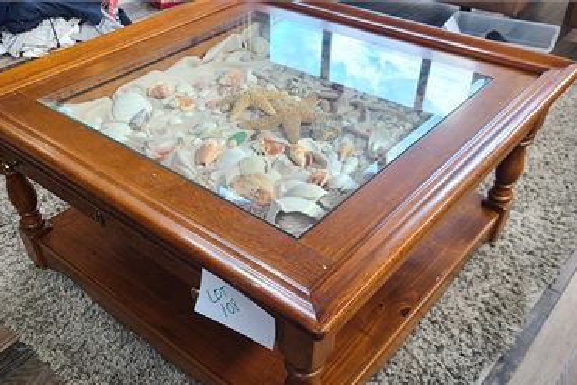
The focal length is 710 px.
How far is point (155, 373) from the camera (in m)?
1.596
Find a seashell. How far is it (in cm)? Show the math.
Location: (293, 208)
Edge pixels: (269, 210), (321, 208)
Apparent size = √((321 - 269)² + (210 - 208)²) = 52 px
True size ≈ 9.3 cm
Distance = focal length · true size / apparent size = 710 · 9.3 / 52 = 127.0 cm
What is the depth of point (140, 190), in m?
1.254
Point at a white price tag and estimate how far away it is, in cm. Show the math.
Location: (234, 311)
Edge pixels: (200, 286), (273, 339)
Apparent size = √((273 - 200)² + (339 - 286)²) = 90 px
True size ≈ 15.6 cm
Distance = focal length · true size / apparent size = 710 · 15.6 / 90 = 123.1 cm
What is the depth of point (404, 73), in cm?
162.4
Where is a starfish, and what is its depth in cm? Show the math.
Location: (287, 117)
Edge pixels: (242, 128), (315, 110)
Apparent size = √((315 - 242)² + (128 - 110)²) = 75 px
True size ≈ 15.8 cm
Distance = focal length · true size / apparent size = 710 · 15.8 / 75 = 149.6 cm
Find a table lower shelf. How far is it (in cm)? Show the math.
Location: (231, 350)
Edge pixels: (48, 266), (421, 315)
Apparent size = √((421 - 48)² + (315 - 266)²) = 376 px
True size ≈ 84.3 cm
Distance = focal length · true size / apparent size = 710 · 84.3 / 376 = 159.2 cm
